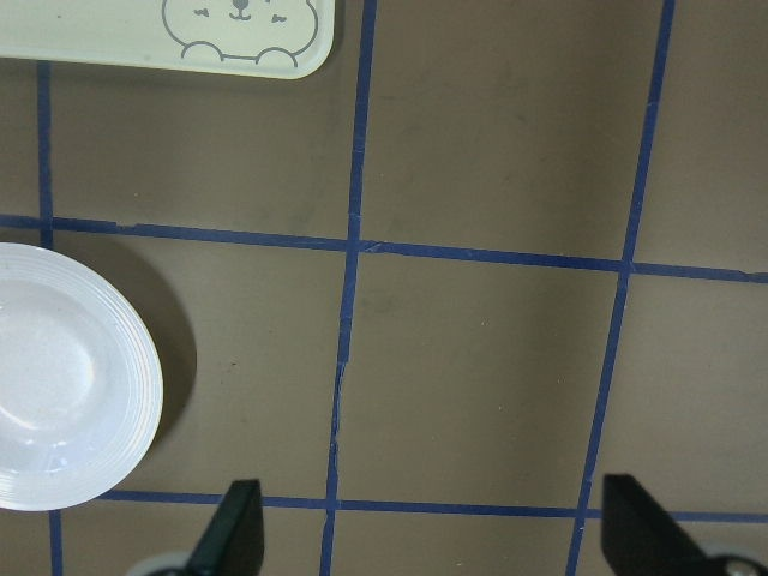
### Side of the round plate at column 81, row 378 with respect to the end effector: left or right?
Left.

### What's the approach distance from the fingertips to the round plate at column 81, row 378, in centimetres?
~30.5 centimetres.

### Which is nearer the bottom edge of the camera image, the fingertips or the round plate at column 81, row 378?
The fingertips.

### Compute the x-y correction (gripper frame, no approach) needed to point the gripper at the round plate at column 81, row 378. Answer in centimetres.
Left 27.1 centimetres and down 5.3 centimetres.

